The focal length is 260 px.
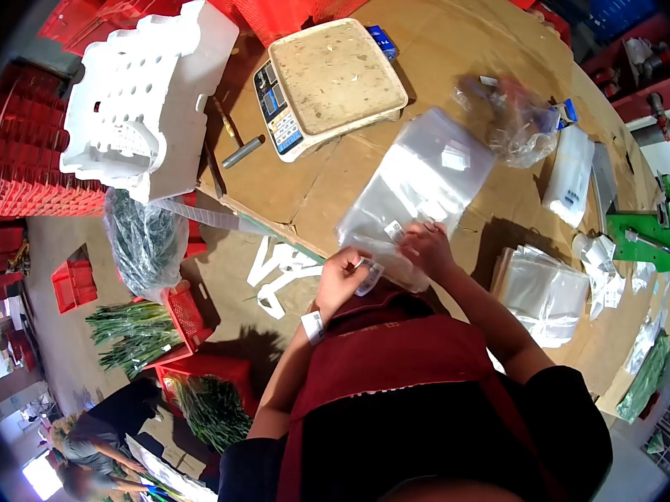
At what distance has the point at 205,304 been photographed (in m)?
1.504

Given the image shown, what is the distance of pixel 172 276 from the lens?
98.3cm

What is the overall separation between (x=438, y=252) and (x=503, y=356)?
0.224 m

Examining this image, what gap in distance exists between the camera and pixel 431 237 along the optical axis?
1.480ft

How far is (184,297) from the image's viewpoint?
54.57 inches

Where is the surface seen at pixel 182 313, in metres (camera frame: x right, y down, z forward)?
(-0.919, 0.370, 1.314)

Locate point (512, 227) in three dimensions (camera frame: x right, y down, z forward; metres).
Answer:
(0.422, -0.057, 0.507)

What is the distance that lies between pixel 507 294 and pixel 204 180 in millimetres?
743

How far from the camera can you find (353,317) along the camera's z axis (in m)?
0.499

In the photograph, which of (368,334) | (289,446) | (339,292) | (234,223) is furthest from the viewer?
(234,223)

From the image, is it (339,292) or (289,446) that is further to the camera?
(339,292)

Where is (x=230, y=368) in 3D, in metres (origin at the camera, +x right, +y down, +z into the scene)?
(-0.600, 0.661, 1.263)

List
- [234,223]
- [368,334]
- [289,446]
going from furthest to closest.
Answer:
[234,223] > [368,334] > [289,446]

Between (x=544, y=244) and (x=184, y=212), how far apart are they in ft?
3.198

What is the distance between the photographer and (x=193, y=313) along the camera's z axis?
1408 millimetres

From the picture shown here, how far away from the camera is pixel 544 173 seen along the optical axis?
0.486m

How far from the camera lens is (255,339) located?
1.523 meters

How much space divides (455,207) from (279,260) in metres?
1.111

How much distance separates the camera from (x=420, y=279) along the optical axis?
501 millimetres

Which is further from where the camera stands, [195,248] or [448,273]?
[195,248]

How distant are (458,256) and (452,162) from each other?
20.7 centimetres

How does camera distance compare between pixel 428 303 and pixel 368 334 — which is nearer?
pixel 368 334

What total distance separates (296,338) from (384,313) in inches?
7.05
